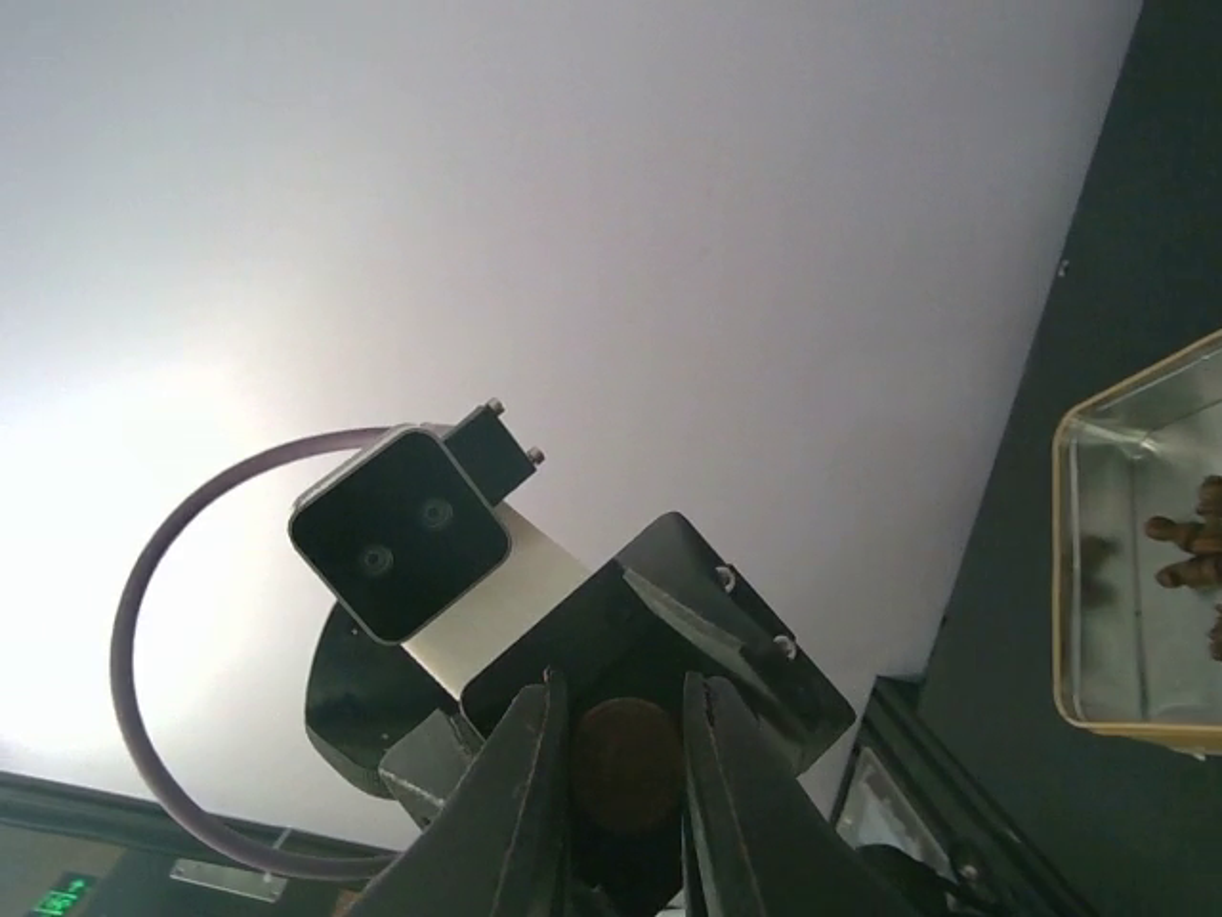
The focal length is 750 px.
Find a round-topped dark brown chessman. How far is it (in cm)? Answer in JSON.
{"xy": [625, 759], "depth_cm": 8.7}
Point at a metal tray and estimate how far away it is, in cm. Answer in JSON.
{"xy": [1135, 673], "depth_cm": 40.6}
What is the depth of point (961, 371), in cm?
66.5
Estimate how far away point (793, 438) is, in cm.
67.3
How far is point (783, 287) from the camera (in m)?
0.653
